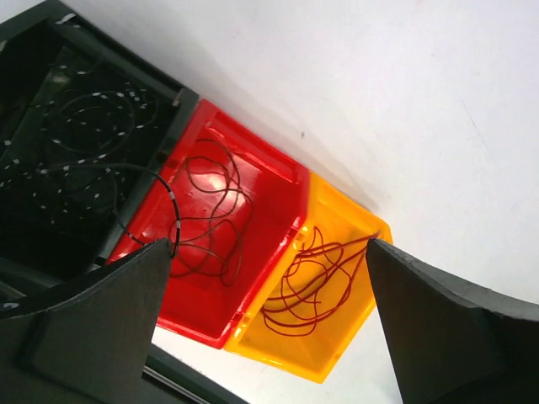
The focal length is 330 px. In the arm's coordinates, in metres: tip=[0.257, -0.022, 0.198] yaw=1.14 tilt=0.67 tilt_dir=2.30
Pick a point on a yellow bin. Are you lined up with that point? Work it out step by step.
Yellow bin: at (309, 355)
Spot straight below the gripper: (213, 175)
Offset right in the image: about 0.083 m
Offset up in the image: about -0.182 m
Image right, in the arm's axes = (cos(yaw), sin(yaw)) = (cos(1.14), sin(1.14)) = (0.418, 0.909)
Image up, in the arm's axes = (-sin(yaw), cos(yaw)) = (-0.909, 0.418)
Move = offset right * image right + offset up * image up = 0.083 * (0.418, 0.909) + (-0.182) * (-0.909, 0.418) = (0.200, -0.001) m
Goal = tip + move = (0.257, -0.022) + (0.200, -0.001) = (0.457, -0.023) m
Distance to move = sqrt(0.200^2 + (-0.001)^2) = 0.200 m
Lined up (within 0.02 m)? 0.200 >= 0.02, so no
